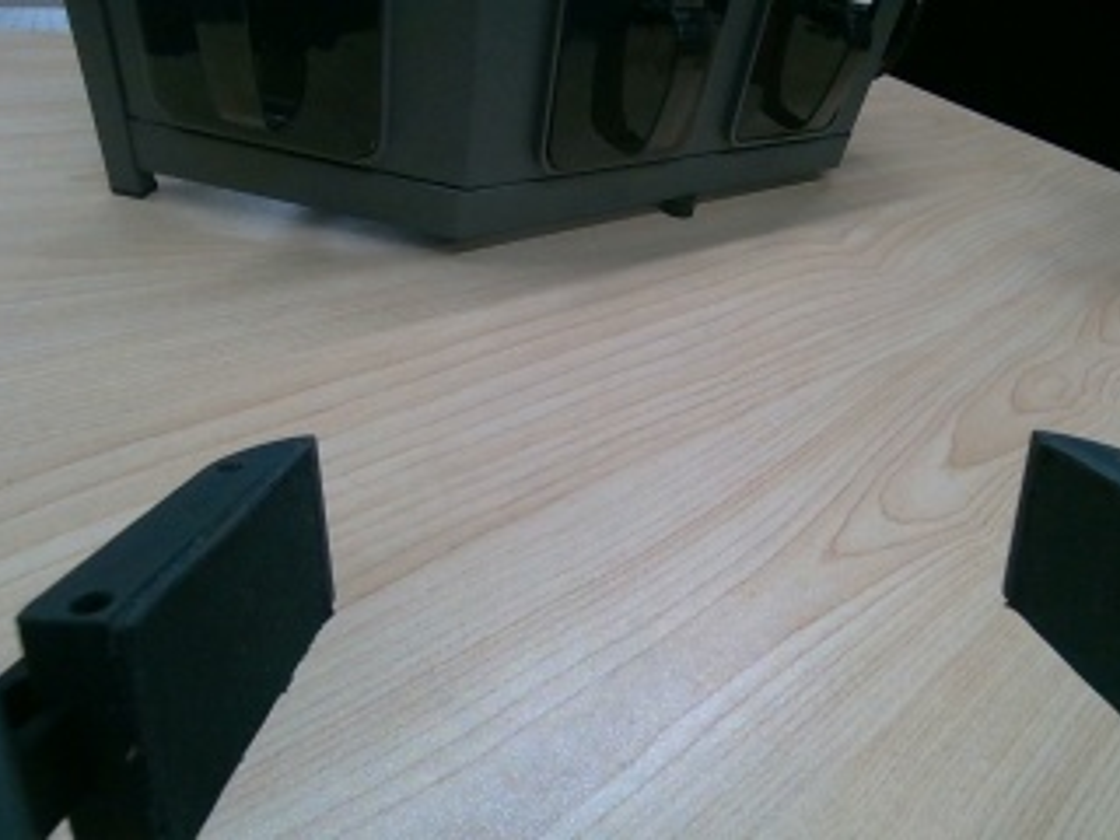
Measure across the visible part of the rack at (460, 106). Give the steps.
Actual span ~ 36.3 cm
Edges: (96, 120), (855, 120)
Span in pixels = 855 - 96 = 759 px
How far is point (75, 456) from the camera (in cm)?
19.0
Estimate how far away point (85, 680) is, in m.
0.06
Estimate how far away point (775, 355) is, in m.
0.28
